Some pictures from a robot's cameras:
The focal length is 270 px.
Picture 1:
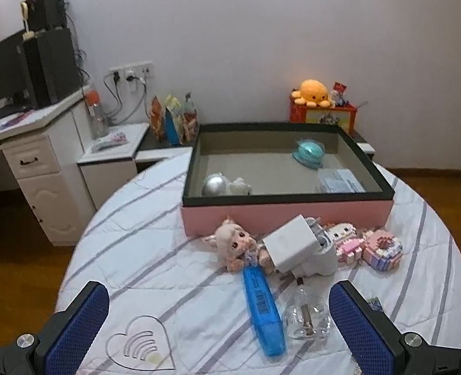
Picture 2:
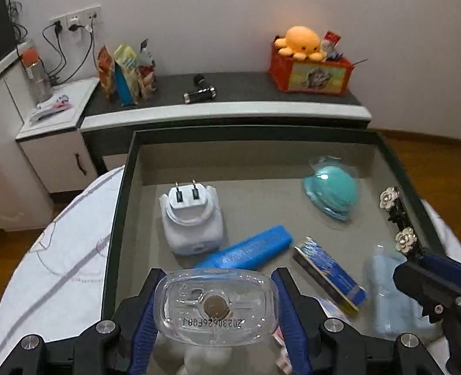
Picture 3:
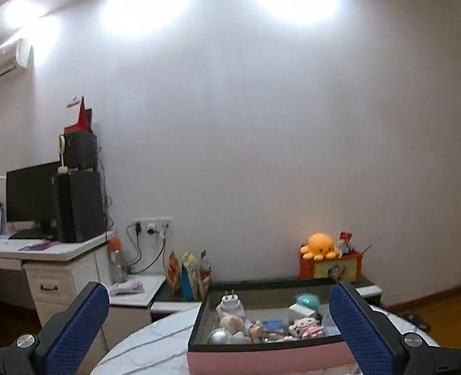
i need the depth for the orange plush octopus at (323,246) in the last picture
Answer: ~130.2 centimetres
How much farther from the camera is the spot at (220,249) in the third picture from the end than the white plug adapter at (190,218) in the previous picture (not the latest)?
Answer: 8.3 centimetres
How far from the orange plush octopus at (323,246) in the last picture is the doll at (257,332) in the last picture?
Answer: ~102.4 centimetres
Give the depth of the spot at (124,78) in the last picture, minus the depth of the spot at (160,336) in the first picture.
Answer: 128.2 centimetres
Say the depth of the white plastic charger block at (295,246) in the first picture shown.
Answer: ~25.2 centimetres
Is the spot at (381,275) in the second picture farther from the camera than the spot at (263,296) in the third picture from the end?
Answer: Nope
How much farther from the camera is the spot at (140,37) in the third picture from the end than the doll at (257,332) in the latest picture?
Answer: 80.2 centimetres
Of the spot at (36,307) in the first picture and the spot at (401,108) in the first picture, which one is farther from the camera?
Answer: The spot at (401,108) in the first picture
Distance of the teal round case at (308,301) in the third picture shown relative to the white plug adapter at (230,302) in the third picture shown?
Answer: ~15.7 centimetres
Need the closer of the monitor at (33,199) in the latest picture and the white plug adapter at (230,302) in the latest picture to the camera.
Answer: The white plug adapter
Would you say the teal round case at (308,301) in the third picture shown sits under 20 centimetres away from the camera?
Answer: Nope
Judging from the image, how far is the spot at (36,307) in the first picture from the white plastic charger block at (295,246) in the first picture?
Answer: ~130.0 centimetres
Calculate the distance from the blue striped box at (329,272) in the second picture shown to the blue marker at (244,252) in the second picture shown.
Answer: ~7.3 centimetres
